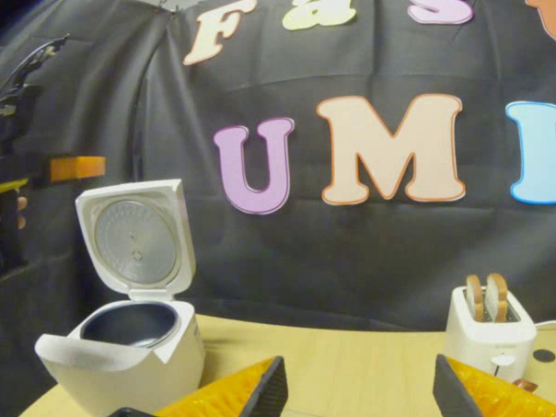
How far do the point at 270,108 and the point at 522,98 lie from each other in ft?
2.35

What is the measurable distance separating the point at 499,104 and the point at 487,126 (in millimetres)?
89

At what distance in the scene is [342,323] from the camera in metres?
0.79

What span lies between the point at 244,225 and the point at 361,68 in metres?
0.62

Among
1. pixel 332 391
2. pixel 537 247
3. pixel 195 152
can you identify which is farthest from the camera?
pixel 195 152

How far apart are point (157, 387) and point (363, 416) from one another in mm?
323

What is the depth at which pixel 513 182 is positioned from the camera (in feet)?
1.87

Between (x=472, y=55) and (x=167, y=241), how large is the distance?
3.018 feet

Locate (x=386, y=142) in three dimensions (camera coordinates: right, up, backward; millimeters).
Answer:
(268, 201, -712)

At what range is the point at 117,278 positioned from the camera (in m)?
0.57

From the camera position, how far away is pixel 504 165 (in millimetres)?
582

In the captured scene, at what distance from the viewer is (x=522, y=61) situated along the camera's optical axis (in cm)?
53.7

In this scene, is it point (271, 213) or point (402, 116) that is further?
point (271, 213)

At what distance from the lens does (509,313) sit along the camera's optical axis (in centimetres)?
35.9

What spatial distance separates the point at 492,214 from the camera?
1.967 feet

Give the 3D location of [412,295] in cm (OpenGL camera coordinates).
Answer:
(35.4, -26.6, -69.7)

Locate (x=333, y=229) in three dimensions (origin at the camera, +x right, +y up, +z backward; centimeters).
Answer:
(14.9, -6.4, -78.2)

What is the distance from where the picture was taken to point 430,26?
2.128ft

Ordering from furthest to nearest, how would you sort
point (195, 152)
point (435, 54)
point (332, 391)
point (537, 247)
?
1. point (195, 152)
2. point (435, 54)
3. point (537, 247)
4. point (332, 391)

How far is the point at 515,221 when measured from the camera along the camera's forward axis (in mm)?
567

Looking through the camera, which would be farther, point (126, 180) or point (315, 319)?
point (126, 180)

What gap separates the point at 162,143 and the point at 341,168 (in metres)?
0.59

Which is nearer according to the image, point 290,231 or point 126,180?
point 290,231
